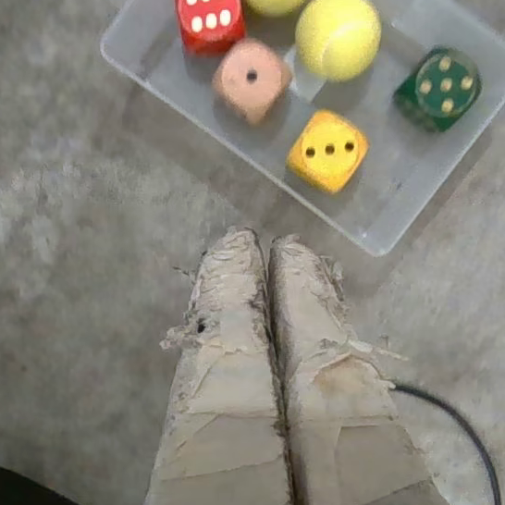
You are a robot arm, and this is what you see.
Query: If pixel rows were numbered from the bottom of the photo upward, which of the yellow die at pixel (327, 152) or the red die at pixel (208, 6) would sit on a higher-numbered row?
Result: the red die
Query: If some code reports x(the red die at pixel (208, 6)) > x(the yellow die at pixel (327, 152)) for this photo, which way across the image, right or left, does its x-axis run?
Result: left
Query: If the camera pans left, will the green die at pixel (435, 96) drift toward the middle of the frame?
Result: no
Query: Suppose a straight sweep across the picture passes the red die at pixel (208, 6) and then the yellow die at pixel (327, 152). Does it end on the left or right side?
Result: right
